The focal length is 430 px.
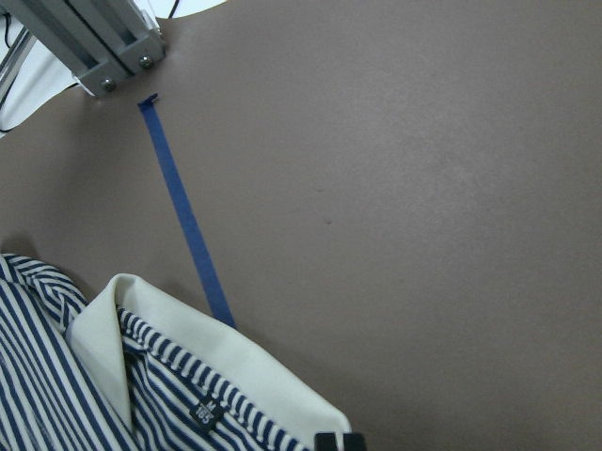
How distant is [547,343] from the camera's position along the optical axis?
0.19m

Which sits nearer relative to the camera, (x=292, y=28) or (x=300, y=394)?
(x=300, y=394)

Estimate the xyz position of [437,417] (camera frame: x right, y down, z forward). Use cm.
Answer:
(5.8, 8.3, 18.6)

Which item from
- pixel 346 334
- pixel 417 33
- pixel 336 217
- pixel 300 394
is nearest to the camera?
pixel 300 394

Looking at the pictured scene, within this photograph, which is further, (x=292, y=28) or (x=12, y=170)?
(x=12, y=170)

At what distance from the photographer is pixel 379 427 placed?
191 mm

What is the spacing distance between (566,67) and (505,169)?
0.234ft

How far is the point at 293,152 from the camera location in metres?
0.27

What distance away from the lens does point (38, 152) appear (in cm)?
33.3

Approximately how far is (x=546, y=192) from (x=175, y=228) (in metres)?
0.21

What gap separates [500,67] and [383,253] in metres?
0.13

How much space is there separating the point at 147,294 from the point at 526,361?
185 mm

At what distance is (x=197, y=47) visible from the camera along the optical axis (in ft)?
1.08

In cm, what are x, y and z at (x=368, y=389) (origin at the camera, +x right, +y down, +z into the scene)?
(3.0, 7.6, 19.9)

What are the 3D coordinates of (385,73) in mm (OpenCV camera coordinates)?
(51, -93, 270)

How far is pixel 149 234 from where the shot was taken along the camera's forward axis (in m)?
0.27

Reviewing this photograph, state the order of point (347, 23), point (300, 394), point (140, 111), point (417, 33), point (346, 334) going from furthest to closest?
1. point (140, 111)
2. point (347, 23)
3. point (417, 33)
4. point (346, 334)
5. point (300, 394)

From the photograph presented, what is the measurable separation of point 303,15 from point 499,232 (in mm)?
206

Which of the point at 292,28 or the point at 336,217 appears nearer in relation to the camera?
the point at 336,217

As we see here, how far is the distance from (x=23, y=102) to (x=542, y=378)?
62.0cm

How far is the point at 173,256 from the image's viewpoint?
259 mm

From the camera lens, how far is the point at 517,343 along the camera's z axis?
0.19 meters

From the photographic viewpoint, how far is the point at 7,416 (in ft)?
0.74
